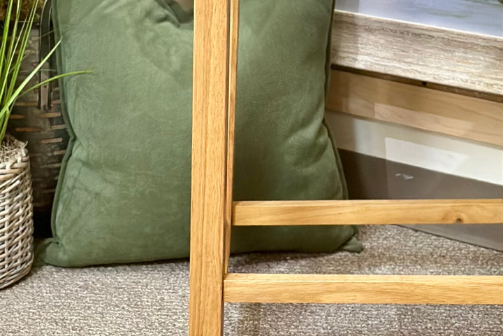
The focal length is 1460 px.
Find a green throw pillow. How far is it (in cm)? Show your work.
Position in the image: (156, 115)
Edge pixels: (65, 157), (327, 68)
Size in pixels = √((327 - 65)² + (157 - 68)²) = 277 px
True size ≈ 41.6 cm
Distance from the camera = focal length · true size / size in pixels = 1460 · 41.6 / 277 = 219.3 cm
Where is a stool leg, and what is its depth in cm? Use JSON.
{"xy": [207, 151], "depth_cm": 182.3}
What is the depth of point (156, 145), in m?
2.17
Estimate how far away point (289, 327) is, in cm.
206.4
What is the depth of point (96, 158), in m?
2.18
